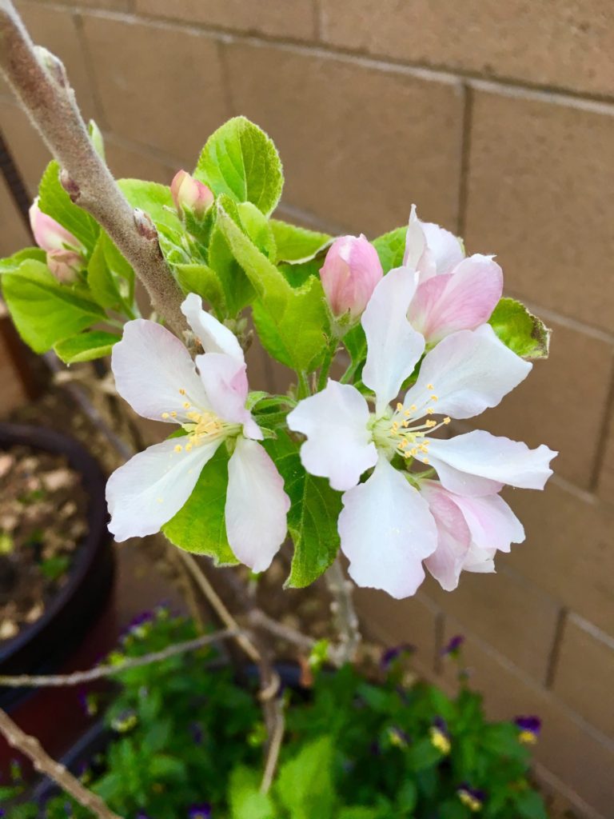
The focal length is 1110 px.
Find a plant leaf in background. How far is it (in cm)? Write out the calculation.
Pixel: (307, 514)
Edges: (284, 433), (318, 577)
Size in pixels = √((318 − 284)² + (577 − 433)²) = 148 px
Real size ≈ 2.5 cm
Depth = focal length × real size / size in pixels = 1110 × 2.5 / 148 = 18.8 cm
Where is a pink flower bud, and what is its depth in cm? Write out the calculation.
Pixel: (350, 274)
Edges: (342, 314), (356, 237)
Size in pixels = √((356 − 342)² + (314 − 237)²) = 78 px
Real size ≈ 1.3 cm
Depth = focal length × real size / size in pixels = 1110 × 1.3 / 78 = 18.5 cm
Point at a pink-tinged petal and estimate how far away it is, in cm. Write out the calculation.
Pixel: (389, 336)
Edges: (378, 413), (398, 267)
Size in pixels = √((398 − 378)² + (413 − 267)²) = 147 px
Real size ≈ 2.3 cm
Depth = focal length × real size / size in pixels = 1110 × 2.3 / 147 = 17.4 cm
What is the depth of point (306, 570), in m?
0.181
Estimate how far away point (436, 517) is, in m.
0.177
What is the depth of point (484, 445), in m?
0.180
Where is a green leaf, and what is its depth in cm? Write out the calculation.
Pixel: (281, 305)
Edges: (217, 205), (317, 364)
Size in pixels = √((317 − 217)² + (364 − 205)²) = 188 px
Real size ≈ 3.0 cm
Depth = focal length × real size / size in pixels = 1110 × 3.0 / 188 = 17.7 cm
